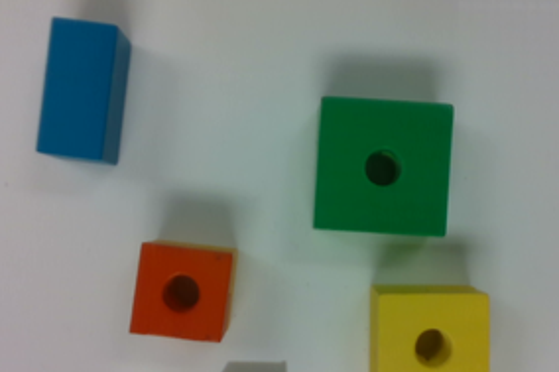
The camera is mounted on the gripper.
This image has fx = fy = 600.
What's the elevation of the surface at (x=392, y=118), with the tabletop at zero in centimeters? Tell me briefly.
Relative to the tabletop, the height of the surface at (x=392, y=118) is 3.1 centimetres.
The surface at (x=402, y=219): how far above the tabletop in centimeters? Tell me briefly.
Measured up from the tabletop, the surface at (x=402, y=219) is at 3.0 centimetres.
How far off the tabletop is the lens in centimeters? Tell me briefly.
The lens's height over the tabletop is 29.2 centimetres.
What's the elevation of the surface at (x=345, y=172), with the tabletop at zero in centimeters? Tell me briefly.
Relative to the tabletop, the height of the surface at (x=345, y=172) is 3.0 centimetres.
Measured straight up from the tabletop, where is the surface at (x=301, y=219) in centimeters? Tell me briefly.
Measured up from the tabletop, the surface at (x=301, y=219) is at 0.0 centimetres.
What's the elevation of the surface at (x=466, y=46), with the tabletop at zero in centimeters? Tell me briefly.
The surface at (x=466, y=46) is 0.0 centimetres above the tabletop.
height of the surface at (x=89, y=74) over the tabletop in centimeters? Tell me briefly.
The surface at (x=89, y=74) is 2.6 centimetres above the tabletop.
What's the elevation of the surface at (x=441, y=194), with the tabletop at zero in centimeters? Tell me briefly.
Measured up from the tabletop, the surface at (x=441, y=194) is at 3.0 centimetres.
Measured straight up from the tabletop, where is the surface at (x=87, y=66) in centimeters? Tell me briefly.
Measured up from the tabletop, the surface at (x=87, y=66) is at 2.6 centimetres.
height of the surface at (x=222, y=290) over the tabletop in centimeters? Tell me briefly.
Measured up from the tabletop, the surface at (x=222, y=290) is at 2.9 centimetres.
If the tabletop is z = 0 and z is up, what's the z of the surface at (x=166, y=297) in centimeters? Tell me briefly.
The surface at (x=166, y=297) is 2.5 centimetres above the tabletop.
